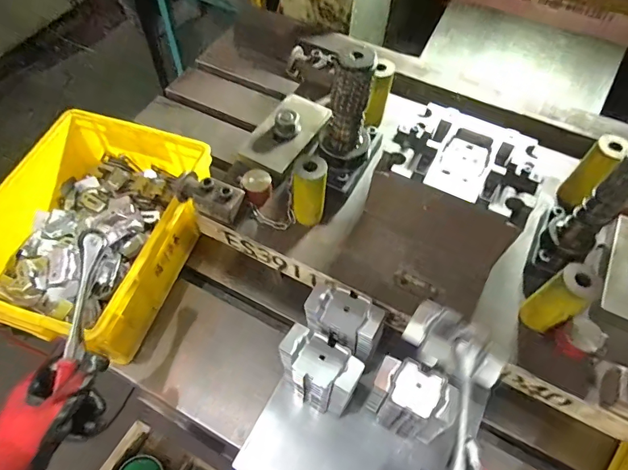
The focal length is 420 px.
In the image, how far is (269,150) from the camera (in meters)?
0.63

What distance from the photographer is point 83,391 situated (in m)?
0.39

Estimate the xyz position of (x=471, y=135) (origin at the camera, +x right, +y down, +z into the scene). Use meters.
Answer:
(0.196, -0.123, 0.545)

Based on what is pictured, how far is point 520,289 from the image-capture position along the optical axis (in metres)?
0.53

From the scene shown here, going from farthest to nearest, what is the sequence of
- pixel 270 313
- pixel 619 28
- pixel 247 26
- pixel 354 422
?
pixel 619 28 > pixel 247 26 > pixel 270 313 > pixel 354 422

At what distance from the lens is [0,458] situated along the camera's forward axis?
33.6 centimetres

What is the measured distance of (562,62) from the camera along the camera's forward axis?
1124 millimetres

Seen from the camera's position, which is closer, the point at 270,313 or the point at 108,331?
the point at 108,331

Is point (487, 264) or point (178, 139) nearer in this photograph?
point (487, 264)

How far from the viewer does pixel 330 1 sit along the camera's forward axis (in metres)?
0.94

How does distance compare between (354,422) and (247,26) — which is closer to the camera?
(354,422)

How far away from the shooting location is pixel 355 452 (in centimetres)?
54.4

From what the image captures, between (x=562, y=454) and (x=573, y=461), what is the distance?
0.043 feet

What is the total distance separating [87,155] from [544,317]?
30.41 inches

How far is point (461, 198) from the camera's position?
49.8 centimetres

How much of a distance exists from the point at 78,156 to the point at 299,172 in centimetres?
47.6

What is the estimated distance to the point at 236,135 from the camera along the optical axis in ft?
2.74

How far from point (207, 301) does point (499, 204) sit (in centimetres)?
43.1

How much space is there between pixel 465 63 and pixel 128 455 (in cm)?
113.9

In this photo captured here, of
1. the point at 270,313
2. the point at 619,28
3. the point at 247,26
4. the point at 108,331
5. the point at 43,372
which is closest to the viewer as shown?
the point at 43,372

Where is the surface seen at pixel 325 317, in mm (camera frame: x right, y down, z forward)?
(13, 100, 502)

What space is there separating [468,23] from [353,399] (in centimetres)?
112.1

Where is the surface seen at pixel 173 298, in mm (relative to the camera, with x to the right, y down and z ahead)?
(-220, 100, 641)
